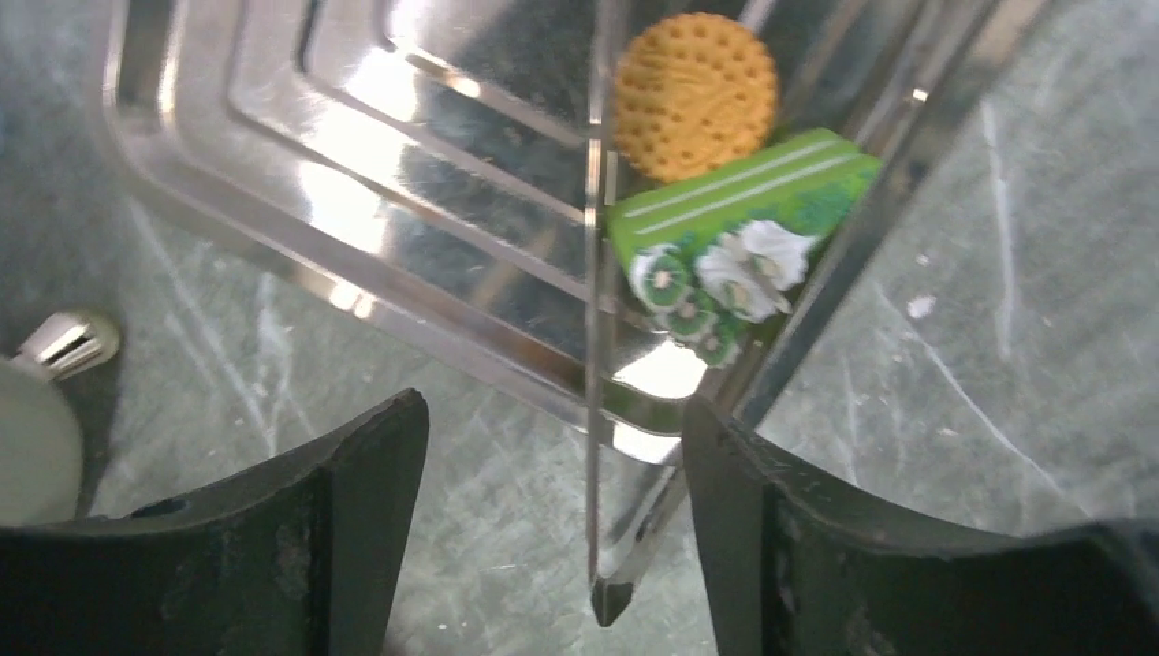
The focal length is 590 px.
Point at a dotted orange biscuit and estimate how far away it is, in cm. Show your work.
Pixel: (697, 71)
Edge pixels: (615, 98), (776, 98)
Apparent size = 776 − 615 = 161 px
True size ≈ 4.6 cm
Distance from the camera = focal length × true size ÷ apparent size = 590 × 4.6 ÷ 161 = 16.9 cm
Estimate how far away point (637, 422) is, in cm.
21.0
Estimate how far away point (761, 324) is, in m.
0.193
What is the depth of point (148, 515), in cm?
7.3
